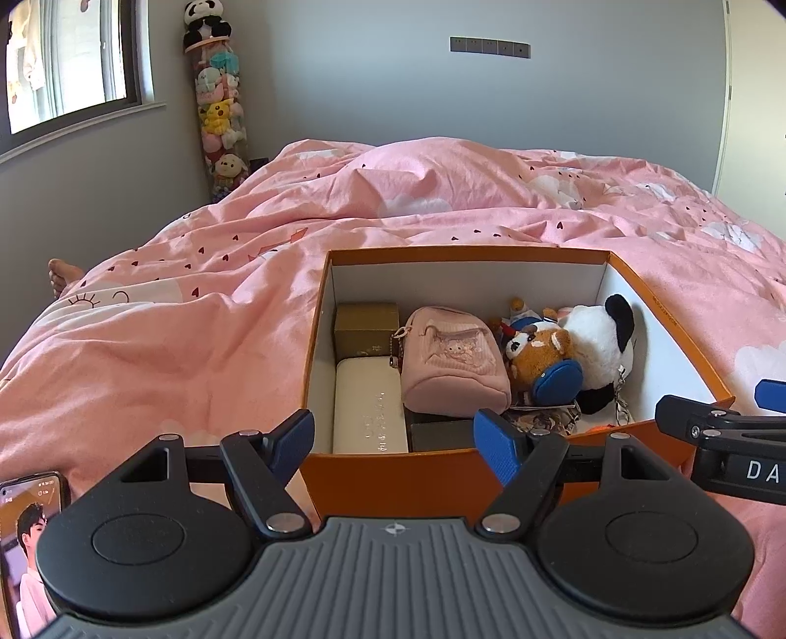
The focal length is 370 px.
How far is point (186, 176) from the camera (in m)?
1.618
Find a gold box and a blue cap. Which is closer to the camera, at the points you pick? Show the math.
Gold box: at (366, 324), depth ≈ 33.0 cm
Blue cap: at (558, 383), depth ≈ 27.5 cm
Comparison: 27.5 < 33.0
Answer: blue cap
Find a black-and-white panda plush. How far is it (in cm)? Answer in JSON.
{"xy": [602, 352], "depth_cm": 28.5}
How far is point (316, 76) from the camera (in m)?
1.648
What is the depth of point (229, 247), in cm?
54.3
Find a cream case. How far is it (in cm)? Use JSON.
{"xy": [369, 408], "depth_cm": 29.4}
